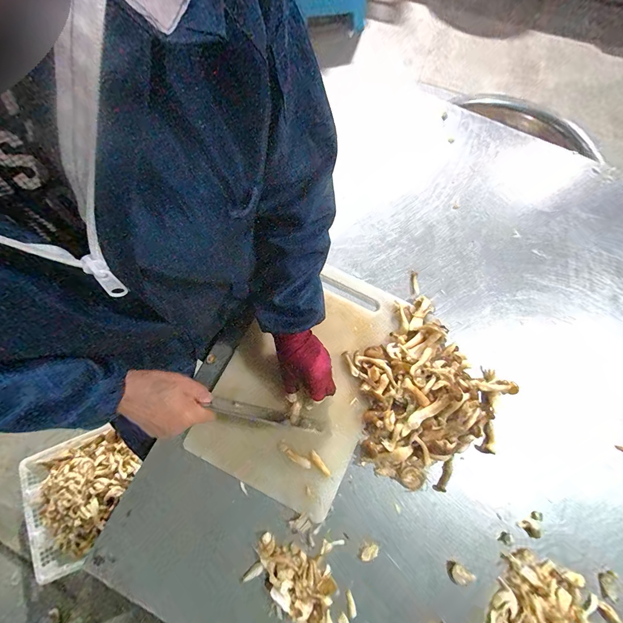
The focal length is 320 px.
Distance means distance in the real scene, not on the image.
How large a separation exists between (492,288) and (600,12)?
2.296 meters

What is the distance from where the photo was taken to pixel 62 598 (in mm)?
973

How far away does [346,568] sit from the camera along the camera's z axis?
466 millimetres

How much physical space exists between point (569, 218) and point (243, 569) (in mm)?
899

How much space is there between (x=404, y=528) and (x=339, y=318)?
13.44 inches

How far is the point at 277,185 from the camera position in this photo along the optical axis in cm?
36.0

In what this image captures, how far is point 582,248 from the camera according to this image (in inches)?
25.51

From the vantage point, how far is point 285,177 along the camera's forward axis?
1.161 ft

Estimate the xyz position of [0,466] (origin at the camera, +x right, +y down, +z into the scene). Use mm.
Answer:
(-1055, 525, 1085)

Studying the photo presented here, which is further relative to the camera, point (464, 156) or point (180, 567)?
point (464, 156)

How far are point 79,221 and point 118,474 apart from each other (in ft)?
3.264

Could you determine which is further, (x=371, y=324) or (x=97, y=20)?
(x=371, y=324)

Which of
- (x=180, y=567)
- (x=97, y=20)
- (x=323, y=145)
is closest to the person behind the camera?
(x=97, y=20)

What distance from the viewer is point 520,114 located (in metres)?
1.129

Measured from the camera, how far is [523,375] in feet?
1.815

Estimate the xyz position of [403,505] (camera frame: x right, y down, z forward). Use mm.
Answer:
(142, 302, 496)

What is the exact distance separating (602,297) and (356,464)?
0.566 metres

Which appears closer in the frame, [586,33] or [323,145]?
[323,145]

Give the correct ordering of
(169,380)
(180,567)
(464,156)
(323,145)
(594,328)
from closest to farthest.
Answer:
(323,145), (169,380), (180,567), (594,328), (464,156)

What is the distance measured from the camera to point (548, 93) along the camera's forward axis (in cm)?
181.9

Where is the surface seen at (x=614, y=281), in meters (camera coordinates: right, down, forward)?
(0.595, -0.059, 0.628)

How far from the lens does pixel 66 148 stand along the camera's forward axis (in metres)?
0.136

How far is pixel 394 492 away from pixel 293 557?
0.177 metres
